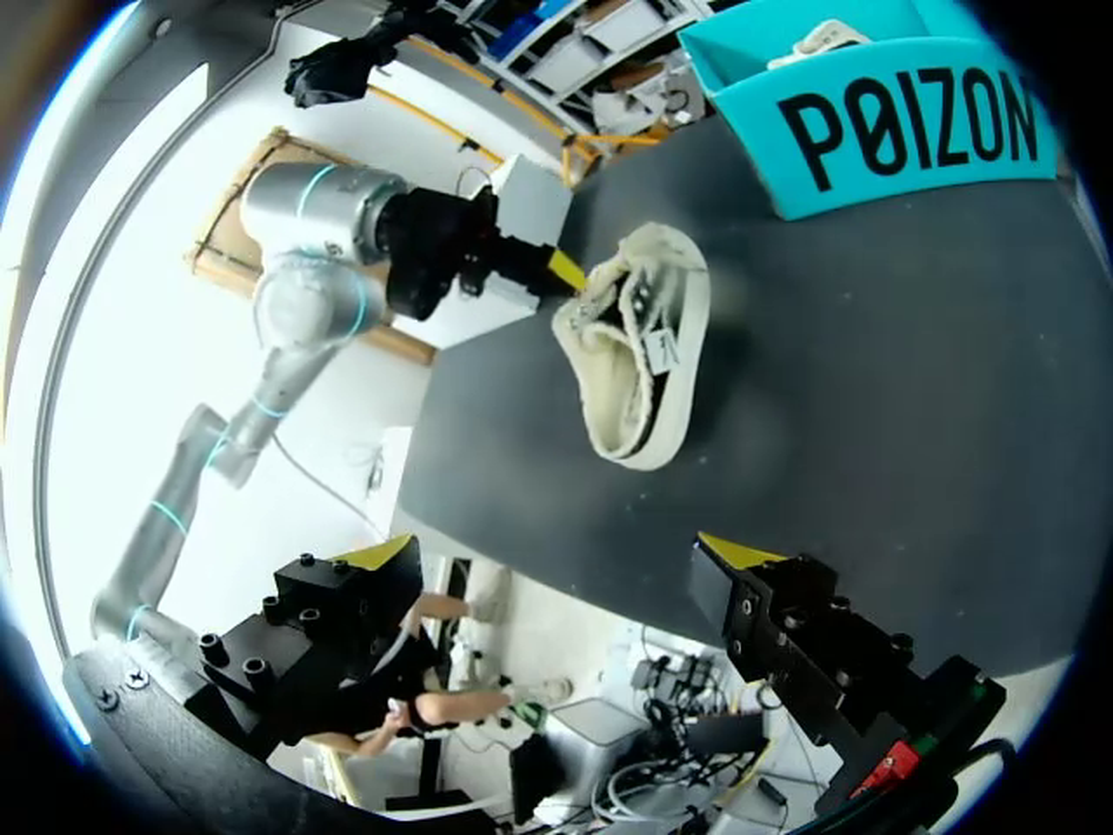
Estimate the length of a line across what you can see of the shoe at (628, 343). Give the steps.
True span: about 13.3 cm
Edges: (553, 329), (698, 356)
Apparent span = sqrt((698 - 553)^2 + (356 - 329)^2) = 147 px
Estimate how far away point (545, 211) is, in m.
0.59
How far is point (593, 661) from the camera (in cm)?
107.7
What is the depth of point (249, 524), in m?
1.10
